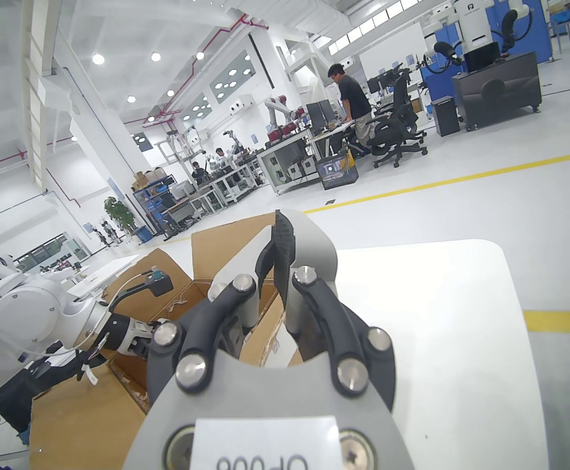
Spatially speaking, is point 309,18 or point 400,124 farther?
point 309,18

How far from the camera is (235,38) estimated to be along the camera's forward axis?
4909 millimetres

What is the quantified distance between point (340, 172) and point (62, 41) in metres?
5.39

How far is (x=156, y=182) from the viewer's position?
14.501 ft

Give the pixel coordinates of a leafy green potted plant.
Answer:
(118, 210)

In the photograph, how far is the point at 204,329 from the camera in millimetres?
66

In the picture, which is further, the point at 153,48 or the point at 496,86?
the point at 153,48

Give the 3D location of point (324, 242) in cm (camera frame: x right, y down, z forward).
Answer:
(2.1, 0.6, 10.0)

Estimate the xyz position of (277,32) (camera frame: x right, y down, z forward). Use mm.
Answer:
(1, -4802, 4958)

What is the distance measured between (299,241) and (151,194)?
515.6 centimetres

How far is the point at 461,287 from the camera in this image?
14.09 inches

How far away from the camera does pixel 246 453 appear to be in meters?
0.04

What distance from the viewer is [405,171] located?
236.0 cm

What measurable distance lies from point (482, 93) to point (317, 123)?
76.98 inches

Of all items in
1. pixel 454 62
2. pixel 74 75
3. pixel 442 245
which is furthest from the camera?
pixel 74 75

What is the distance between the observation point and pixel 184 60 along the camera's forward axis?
5.04 metres

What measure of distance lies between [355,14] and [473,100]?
4.77 m

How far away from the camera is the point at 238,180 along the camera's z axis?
205.97 inches
